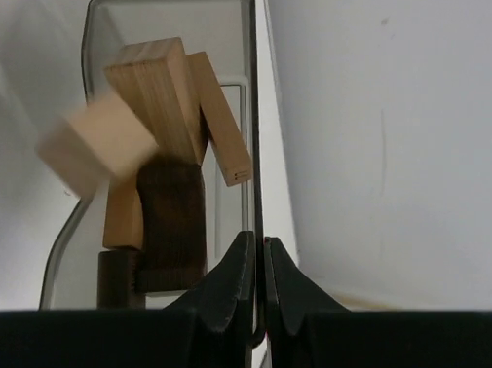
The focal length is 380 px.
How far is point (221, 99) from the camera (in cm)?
14.8
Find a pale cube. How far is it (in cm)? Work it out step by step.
Position in the image: (98, 146)
Endpoints: (59, 177), (135, 114)
Size in the image = √((135 − 59)² + (177 − 114)²) = 99 px
Physical size ≈ 3.3 cm
Depth = focal length × physical size / size in the image = 380 × 3.3 / 99 = 12.7 cm
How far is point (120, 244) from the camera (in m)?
0.12
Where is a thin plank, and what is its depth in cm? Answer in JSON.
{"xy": [222, 132], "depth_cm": 14.2}
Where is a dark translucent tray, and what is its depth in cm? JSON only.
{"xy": [179, 10], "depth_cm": 17.8}
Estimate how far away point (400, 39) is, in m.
0.49
